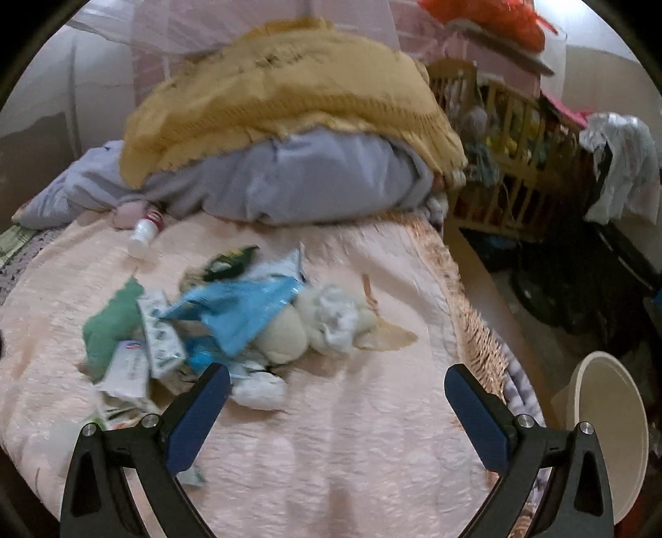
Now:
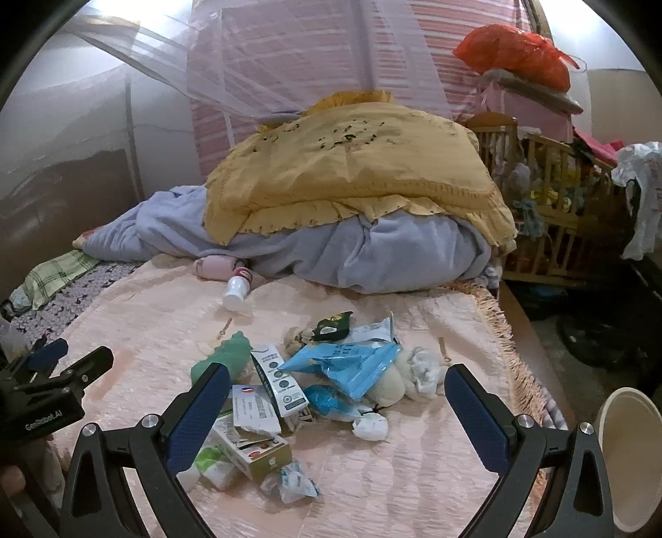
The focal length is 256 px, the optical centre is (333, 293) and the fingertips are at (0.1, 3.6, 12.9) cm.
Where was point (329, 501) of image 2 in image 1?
[214, 491]
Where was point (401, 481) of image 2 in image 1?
[304, 470]
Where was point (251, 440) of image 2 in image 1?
[120, 409]
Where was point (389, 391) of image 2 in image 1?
[283, 341]
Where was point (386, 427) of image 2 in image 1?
[280, 392]
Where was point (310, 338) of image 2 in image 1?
[201, 277]
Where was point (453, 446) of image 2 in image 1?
[376, 423]
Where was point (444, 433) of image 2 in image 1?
[364, 403]
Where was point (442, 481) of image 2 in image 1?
[360, 474]
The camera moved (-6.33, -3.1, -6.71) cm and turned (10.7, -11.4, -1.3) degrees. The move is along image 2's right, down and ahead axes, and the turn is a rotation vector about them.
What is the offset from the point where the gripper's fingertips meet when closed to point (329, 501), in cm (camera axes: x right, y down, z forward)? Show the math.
Same point in image 1: (214, 491)
Lens distortion: too large to triangulate
Depth by eye ≈ 18.8 cm
Right of the camera ≈ -0.4 cm
Down from the camera ≈ 20.2 cm
From the fingertips = (right, down, depth) - fingertips = (-0.4, 20.2, 18.8) - (0.1, 3.6, 12.9) = (-0.5, 16.6, 5.9) cm
Between the fingers? no
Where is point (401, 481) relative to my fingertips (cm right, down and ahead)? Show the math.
Same point in image 1: (304, 470)
Lens distortion: too large to triangulate
Depth by eye ≈ 19.5 cm
Right of the camera ≈ 6.7 cm
Down from the camera ≈ 18.5 cm
From the fingertips = (right, down, depth) - fingertips = (6.7, 18.5, 19.5) - (0.1, 3.6, 12.9) = (6.6, 14.9, 6.6) cm
Between the fingers? no
